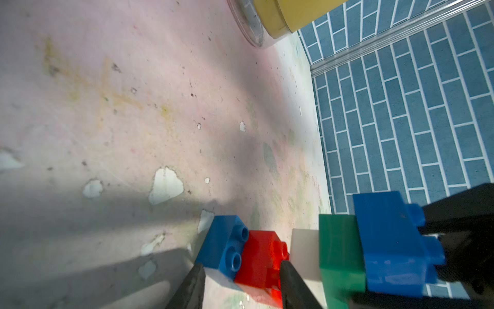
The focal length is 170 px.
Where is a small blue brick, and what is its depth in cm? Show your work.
Location: (222, 249)
Endpoints: (206, 236), (242, 252)
Span in pixels = sqrt((242 - 206)**2 + (252 - 236)**2) = 39 px
True span ~ 2.3 cm
Distance = focal length * true span / span in pixels = 170 * 2.3 / 39 = 10.0 cm
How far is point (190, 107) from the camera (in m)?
0.110
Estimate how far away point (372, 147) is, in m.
0.590
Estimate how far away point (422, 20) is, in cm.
54.3
